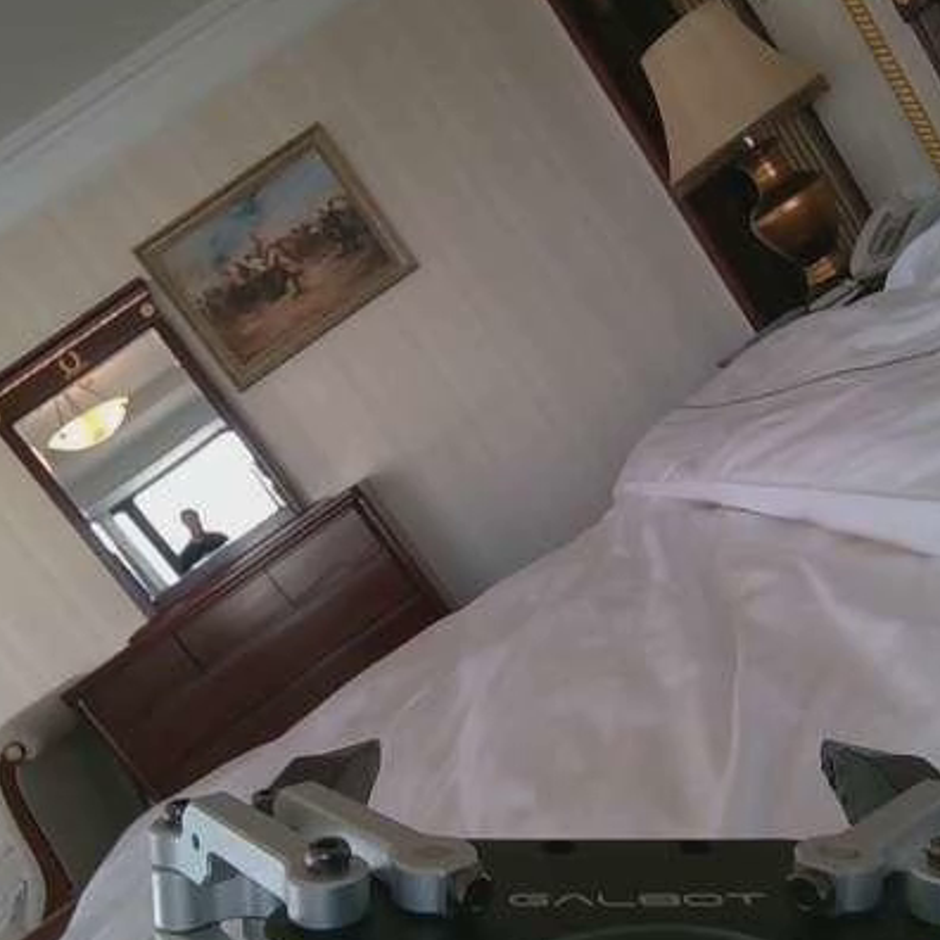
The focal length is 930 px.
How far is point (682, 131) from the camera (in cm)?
222.1
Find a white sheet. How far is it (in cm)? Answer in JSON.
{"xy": [651, 682], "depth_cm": 76.1}
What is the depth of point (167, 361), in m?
3.302
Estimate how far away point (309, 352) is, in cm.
340.1
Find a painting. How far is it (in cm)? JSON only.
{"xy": [293, 248], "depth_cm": 334.5}
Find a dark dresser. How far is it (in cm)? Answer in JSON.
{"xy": [309, 608], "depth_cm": 303.8}
